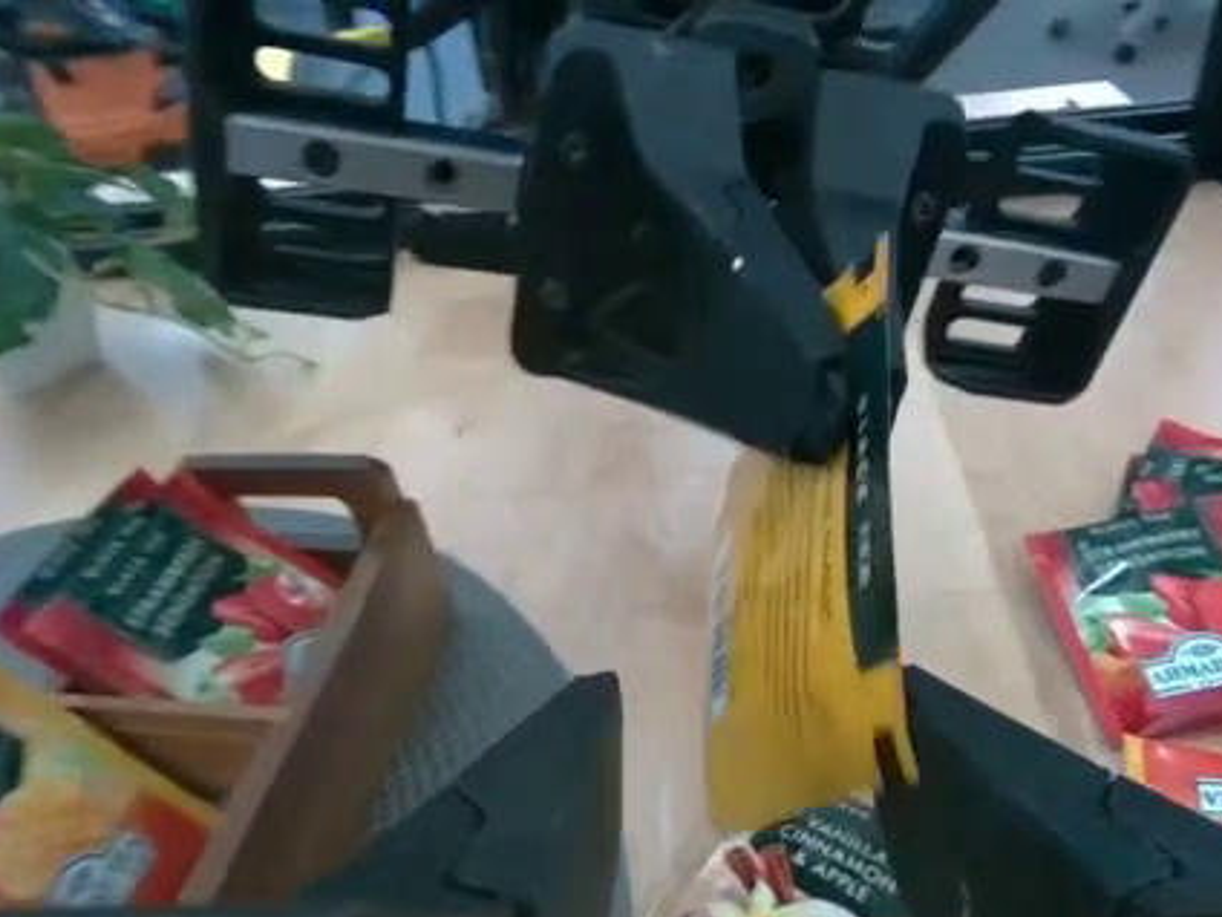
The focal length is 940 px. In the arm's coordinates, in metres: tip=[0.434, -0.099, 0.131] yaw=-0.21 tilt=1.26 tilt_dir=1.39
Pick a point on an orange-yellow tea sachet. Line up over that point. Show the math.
Orange-yellow tea sachet: pixel (794, 650)
Where the gripper would land: (739, 742)
Error right in the picture: about 0.008 m
Error up in the picture: about 0.003 m
Picture right, in the arm's axes = (cos(yaw), sin(yaw)) = (cos(-0.21), sin(-0.21)) = (0.978, -0.208)
Picture up, in the arm's axes = (-sin(yaw), cos(yaw)) = (0.208, 0.978)
Move = error right * picture right + error up * picture up = 0.008 * (0.978, -0.208) + 0.003 * (0.208, 0.978) = (0.008, 0.001) m
Target = tip + move = (0.434, -0.099) + (0.008, 0.001) = (0.442, -0.098) m
Length of the move = sqrt(0.008^2 + 0.001^2) = 0.008 m
Lined up already (within 0.02 m)? 0.008 < 0.02, so yes
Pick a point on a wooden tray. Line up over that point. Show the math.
Wooden tray: pixel (350, 635)
Where the gripper would land: (739, 742)
Error right in the picture: about -0.095 m
Error up in the picture: about 0.099 m
Picture right, in the arm's axes = (cos(yaw), sin(yaw)) = (cos(-0.21), sin(-0.21)) = (0.978, -0.208)
Picture up, in the arm's axes = (-sin(yaw), cos(yaw)) = (0.208, 0.978)
Move = error right * picture right + error up * picture up = -0.095 * (0.978, -0.208) + 0.099 * (0.208, 0.978) = (-0.072, 0.117) m
Target = tip + move = (0.434, -0.099) + (-0.072, 0.117) = (0.362, 0.018) m
Length of the move = sqrt((-0.072)^2 + 0.117^2) = 0.137 m
Lined up already (within 0.02 m)? 0.137 >= 0.02, so no
